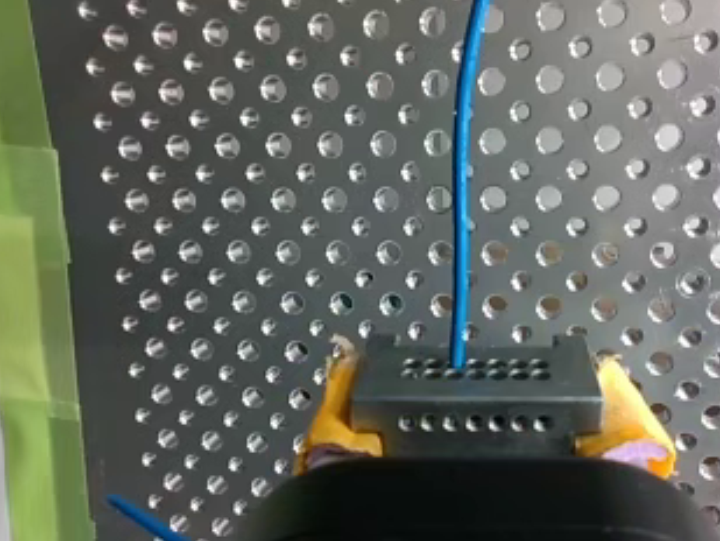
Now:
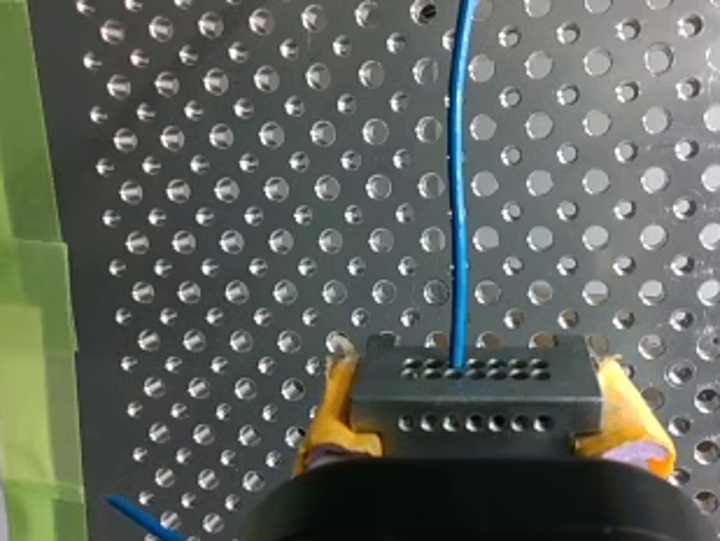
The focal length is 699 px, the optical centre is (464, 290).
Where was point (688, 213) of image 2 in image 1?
[702, 172]
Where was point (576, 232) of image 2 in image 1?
[586, 191]
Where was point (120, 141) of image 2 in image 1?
[117, 94]
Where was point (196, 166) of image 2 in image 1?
[196, 121]
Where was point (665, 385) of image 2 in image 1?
[674, 349]
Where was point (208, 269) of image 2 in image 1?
[209, 228]
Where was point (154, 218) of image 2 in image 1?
[154, 175]
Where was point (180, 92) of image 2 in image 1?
[179, 43]
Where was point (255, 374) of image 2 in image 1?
[258, 335]
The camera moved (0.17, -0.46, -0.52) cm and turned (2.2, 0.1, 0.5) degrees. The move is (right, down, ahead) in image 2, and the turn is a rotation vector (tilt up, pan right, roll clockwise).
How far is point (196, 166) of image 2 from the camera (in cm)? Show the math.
In image 1: (196, 121)
Lens distortion: small
With the camera's turn undone = (196, 121) rotated by (-2.2, -0.1, -0.5) degrees = (196, 151)
Shift in y = 151 - 166 = -15 px
Pixels from centre = 151 - 290 = -139 px
Depth = (focal length × move down - pixels from centre × move ahead) / shift = (699 × (-0.46) - (-139) × (-0.52)) / (-15) = (-321.54 - 72.28) / (-15) = -393.82 / (-15) = 26.3 cm
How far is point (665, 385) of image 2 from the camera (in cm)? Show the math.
In image 1: (674, 349)
Lens distortion: small
With the camera's turn undone = (674, 349) rotated by (-2.2, -0.1, -0.5) degrees = (674, 374)
Shift in y = 374 - 385 = -11 px
Pixels from centre = 374 - 290 = 84 px
Depth = (focal length × move down - pixels from centre × move ahead) / shift = (699 × (-0.46) - 84 × (-0.52)) / (-11) = (-321.54 - (-43.68)) / (-11) = -277.86 / (-11) = 25.3 cm
